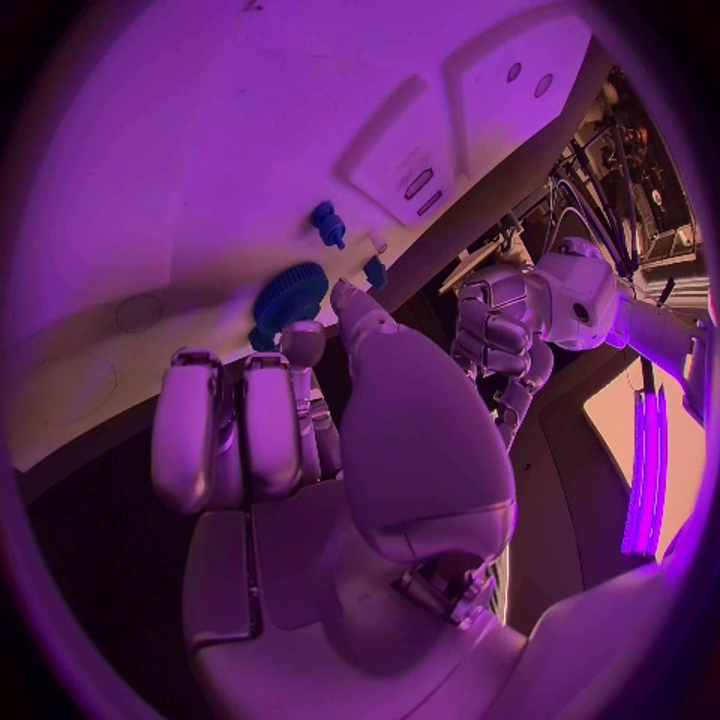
How far does the gear at [285, 296] lie from the point of view of this shot? (in centimetres) No need to be exact. -> I'd say 13 cm.
Which of these is closer to the viewer: the point at [251, 323] or the point at [246, 246]? -> The nearer one is the point at [246, 246].
Find the real distance, not the image one, between the gear at [285, 296] and the small blue peg at [326, 224]. (in centimetres) No need to be exact. -> Roughly 5 cm in a straight line.
What's the length of the vector from the point at [246, 246] to the point at [218, 323]? (in centimetres) No need to be exact. -> Best guess: 5 cm.
Taking depth into account, what's the distance between the point at [374, 168] and the point at [221, 305]? (in centimetres) No need to be exact. -> Around 10 cm.
